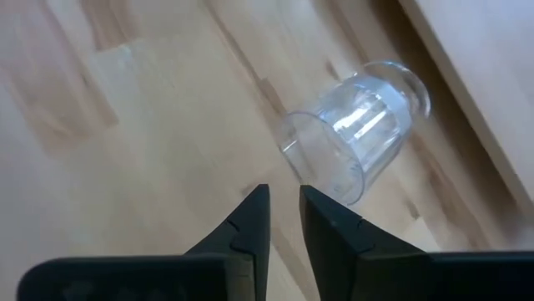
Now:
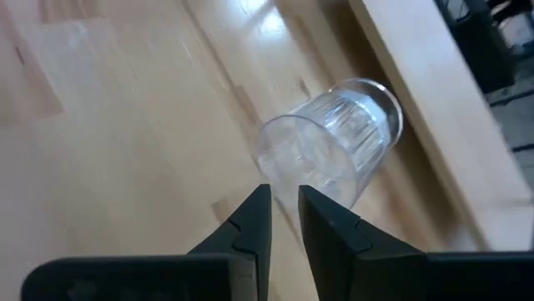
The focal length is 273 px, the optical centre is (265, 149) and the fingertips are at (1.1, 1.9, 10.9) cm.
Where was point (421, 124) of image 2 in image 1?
[466, 99]
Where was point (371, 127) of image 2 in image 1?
[386, 116]
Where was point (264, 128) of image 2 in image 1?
[286, 119]
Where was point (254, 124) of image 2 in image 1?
[278, 112]
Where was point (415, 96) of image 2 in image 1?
[461, 73]
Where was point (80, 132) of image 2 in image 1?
[132, 138]
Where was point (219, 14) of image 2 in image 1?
[244, 12]
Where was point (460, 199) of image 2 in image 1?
[515, 183]
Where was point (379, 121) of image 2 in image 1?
[396, 109]
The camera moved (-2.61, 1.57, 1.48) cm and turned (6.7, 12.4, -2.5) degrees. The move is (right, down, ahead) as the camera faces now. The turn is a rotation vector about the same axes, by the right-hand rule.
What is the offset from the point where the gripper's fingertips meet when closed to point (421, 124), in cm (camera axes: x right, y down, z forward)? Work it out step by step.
Match in image 1: (466, 99)
Lens distortion: small
With the camera's turn undone = (466, 99) rotated by (-6.7, -12.4, 2.5) degrees = (386, 142)
Shift in x = 386 - 421 = -35 px
Pixels from centre = 386 - 265 = 121 px
Depth = (focal length · move right - pixels from centre · move ahead) / shift = (273 · (-2.61) - 121 · 1.48) / (-35) = (-712.53 - 179.08) / (-35) = -891.61 / (-35) = 25.5 cm
Right of the camera = (x - centre x) · depth / focal length = (421 - 265) · 25.5 / 273 = 14.6 cm
Down from the camera = (y - centre y) · depth / focal length = (124 - 149) · 25.5 / 273 = -2.3 cm
From the fingertips = (right, down, depth) - fingertips = (14.6, -2.3, 25.5) - (1.1, 1.9, 10.9) = (13.5, -4.2, 14.6) cm
Would closing now pinch that exact spot? no
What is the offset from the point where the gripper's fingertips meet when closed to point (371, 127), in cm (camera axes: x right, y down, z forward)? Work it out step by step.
Match in image 1: (386, 116)
Lens distortion: small
With the camera's turn undone = (386, 116) rotated by (-6.7, -12.4, 2.5) degrees = (321, 153)
Shift in x = 321 - 371 = -50 px
Pixels from centre = 321 - 265 = 56 px
Depth = (focal length · move right - pixels from centre · move ahead) / shift = (273 · (-2.61) - 56 · 1.48) / (-50) = (-712.53 - 82.88) / (-50) = -795.41 / (-50) = 15.9 cm
Right of the camera = (x - centre x) · depth / focal length = (371 - 265) · 15.9 / 273 = 6.2 cm
Down from the camera = (y - centre y) · depth / focal length = (127 - 149) · 15.9 / 273 = -1.3 cm
From the fingertips = (right, down, depth) - fingertips = (6.2, -1.3, 15.9) - (1.1, 1.9, 10.9) = (5.1, -3.2, 5.0) cm
Would closing now pinch that exact spot? no
